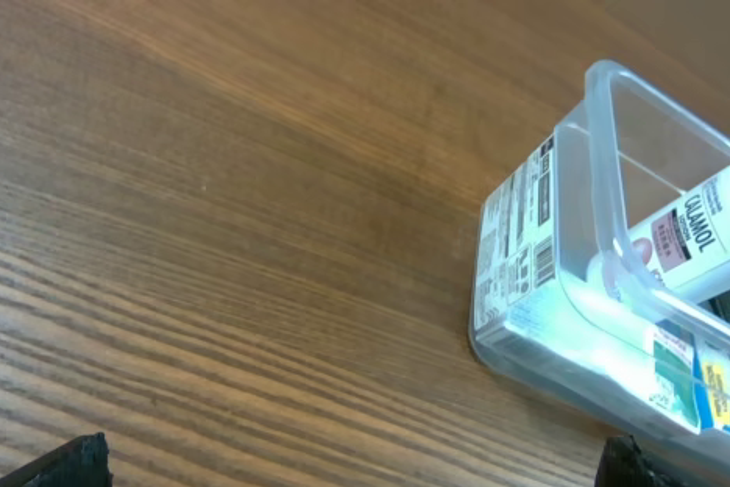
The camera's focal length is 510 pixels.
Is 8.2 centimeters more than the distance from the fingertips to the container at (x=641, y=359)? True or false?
False
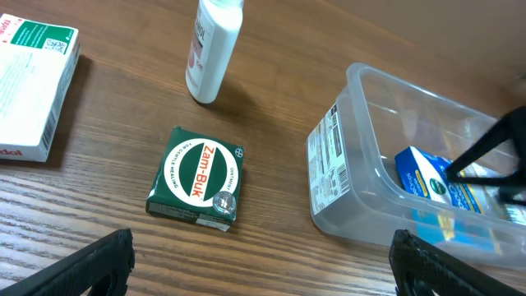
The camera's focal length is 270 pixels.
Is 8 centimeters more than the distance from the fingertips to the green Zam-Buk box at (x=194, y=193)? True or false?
False
